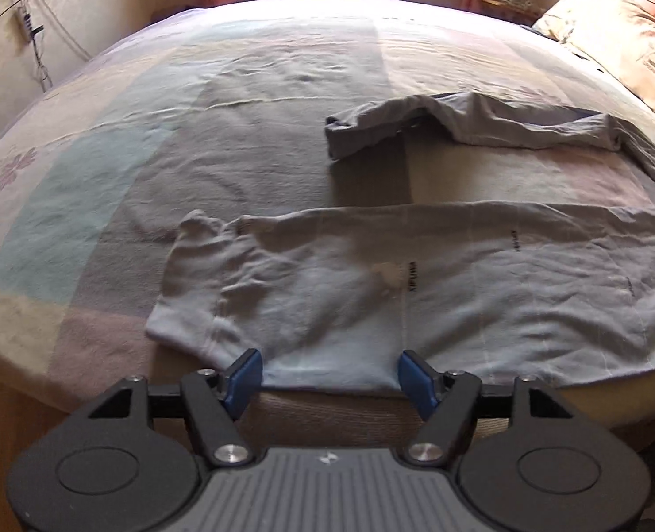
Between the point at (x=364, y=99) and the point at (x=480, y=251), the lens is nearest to the point at (x=480, y=251).
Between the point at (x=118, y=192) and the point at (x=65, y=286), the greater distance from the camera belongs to the point at (x=118, y=192).
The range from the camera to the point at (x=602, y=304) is 176 millimetres.
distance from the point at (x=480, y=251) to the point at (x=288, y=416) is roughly 155 millimetres
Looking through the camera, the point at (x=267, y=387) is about 154 millimetres away.
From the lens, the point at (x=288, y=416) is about 147 millimetres away.
